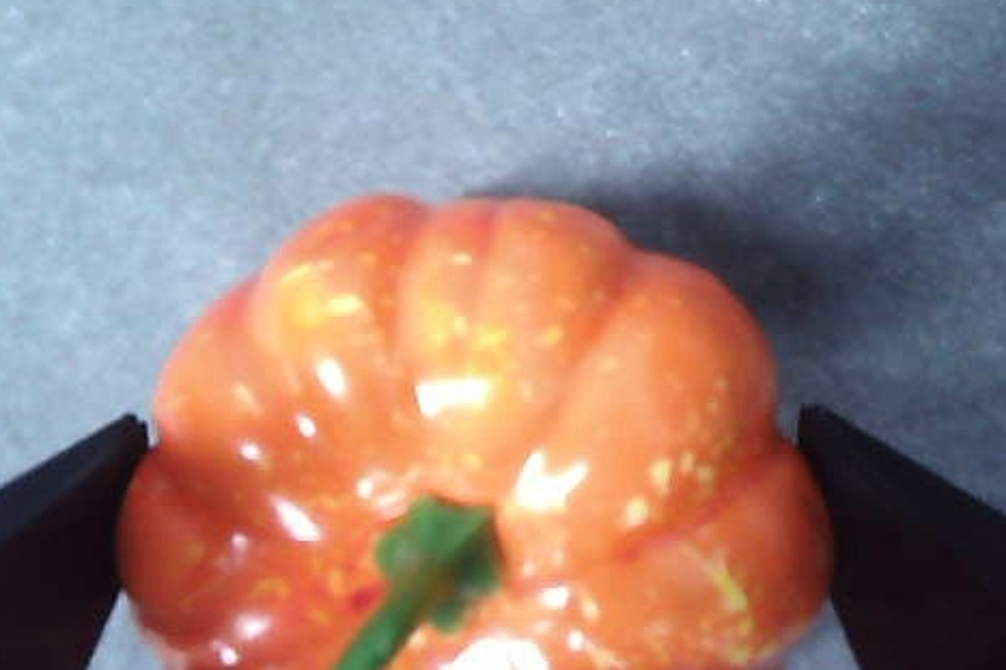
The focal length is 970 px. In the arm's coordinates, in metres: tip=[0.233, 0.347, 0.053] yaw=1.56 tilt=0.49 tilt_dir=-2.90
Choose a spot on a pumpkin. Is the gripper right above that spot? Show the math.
Pumpkin: pixel (466, 475)
Spot straight below the gripper: (479, 443)
Error right in the picture ~ 0.002 m
Error up in the picture ~ 0.000 m
Picture right, in the arm's axes = (cos(yaw), sin(yaw)) = (cos(1.56), sin(1.56)) = (0.011, 1.000)
Picture up, in the arm's axes = (-sin(yaw), cos(yaw)) = (-1.000, 0.011)
Move = error right * picture right + error up * picture up = 0.002 * (0.011, 1.000) + 0.000 * (-1.000, 0.011) = (0.000, 0.002) m
Target = tip + move = (0.233, 0.347) + (0.000, 0.002) = (0.233, 0.349) m
Distance to move = sqrt(0.000**2 + 0.002**2) = 0.002 m
Lined up (within 0.02 m)? 0.002 < 0.02, so yes
